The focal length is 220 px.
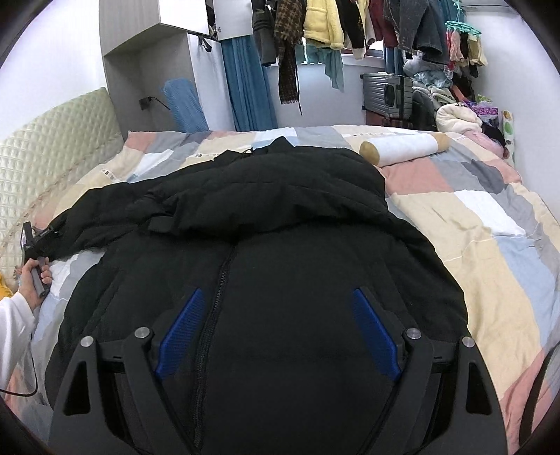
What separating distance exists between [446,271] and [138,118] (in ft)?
5.63

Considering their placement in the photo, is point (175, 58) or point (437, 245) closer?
point (437, 245)

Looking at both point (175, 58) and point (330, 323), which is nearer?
point (330, 323)

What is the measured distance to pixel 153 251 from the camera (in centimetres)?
30.1

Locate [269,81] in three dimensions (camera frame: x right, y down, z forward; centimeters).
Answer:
(-7.9, -148.2, 176.8)

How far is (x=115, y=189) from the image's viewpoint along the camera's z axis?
16.43 inches

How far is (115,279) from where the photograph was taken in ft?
0.87

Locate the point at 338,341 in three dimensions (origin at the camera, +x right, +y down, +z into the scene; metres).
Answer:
(0.055, 0.099, 0.169)

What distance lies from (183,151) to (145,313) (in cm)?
76.6

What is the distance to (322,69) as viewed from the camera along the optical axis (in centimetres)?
167.9

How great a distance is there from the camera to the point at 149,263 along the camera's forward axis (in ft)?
0.92

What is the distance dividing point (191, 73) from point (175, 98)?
0.39m

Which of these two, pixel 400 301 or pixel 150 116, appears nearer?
pixel 400 301

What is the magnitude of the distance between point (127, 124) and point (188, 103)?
0.46m

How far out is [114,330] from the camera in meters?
0.19

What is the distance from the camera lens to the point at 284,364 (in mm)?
157

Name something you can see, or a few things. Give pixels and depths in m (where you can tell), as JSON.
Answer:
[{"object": "suitcase", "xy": [388, 94], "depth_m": 1.335}, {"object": "large black padded jacket", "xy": [266, 209], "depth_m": 0.277}, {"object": "patchwork quilt", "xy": [489, 223]}, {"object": "quilted headboard", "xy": [56, 147]}, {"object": "rolled bolster", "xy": [403, 148], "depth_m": 0.479}]

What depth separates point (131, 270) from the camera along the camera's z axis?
0.27 meters
